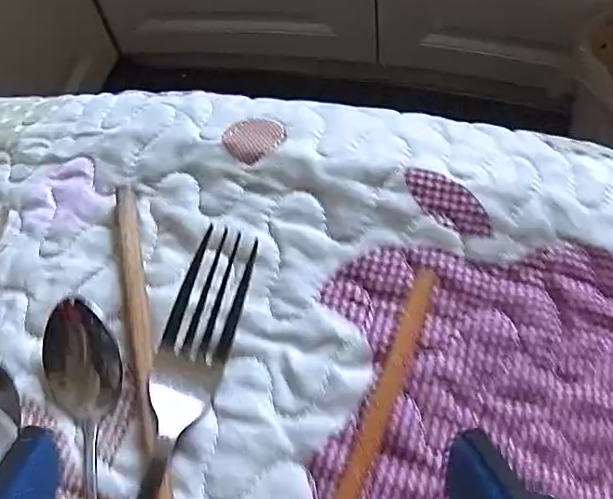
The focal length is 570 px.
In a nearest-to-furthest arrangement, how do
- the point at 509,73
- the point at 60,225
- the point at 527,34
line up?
1. the point at 60,225
2. the point at 527,34
3. the point at 509,73

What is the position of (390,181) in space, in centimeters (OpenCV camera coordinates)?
(3.1, -2.5, 20.7)

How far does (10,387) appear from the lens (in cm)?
17.6

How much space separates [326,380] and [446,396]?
39 millimetres

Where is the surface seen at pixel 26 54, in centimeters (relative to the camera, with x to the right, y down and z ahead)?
(-39.4, -28.8, 72.5)

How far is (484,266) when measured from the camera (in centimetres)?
19.1

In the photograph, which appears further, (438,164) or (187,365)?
(438,164)

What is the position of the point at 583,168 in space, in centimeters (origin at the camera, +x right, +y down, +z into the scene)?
(10.8, -3.2, 20.3)

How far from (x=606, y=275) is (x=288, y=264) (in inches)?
4.48

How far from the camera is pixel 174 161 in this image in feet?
0.737

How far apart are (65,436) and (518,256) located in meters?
0.167

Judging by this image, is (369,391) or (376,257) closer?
(369,391)

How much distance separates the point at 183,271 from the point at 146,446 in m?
0.064

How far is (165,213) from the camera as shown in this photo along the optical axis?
0.216m

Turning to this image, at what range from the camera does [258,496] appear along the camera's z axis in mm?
163

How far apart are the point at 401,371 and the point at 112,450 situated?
0.097m

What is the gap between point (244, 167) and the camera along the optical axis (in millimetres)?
218

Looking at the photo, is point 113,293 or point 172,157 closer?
point 113,293

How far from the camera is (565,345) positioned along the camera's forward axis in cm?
17.5

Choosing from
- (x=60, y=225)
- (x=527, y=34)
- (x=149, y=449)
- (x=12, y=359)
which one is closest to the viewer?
(x=149, y=449)

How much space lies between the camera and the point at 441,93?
893 mm

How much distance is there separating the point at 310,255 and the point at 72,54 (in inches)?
31.39

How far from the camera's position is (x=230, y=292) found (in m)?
0.197
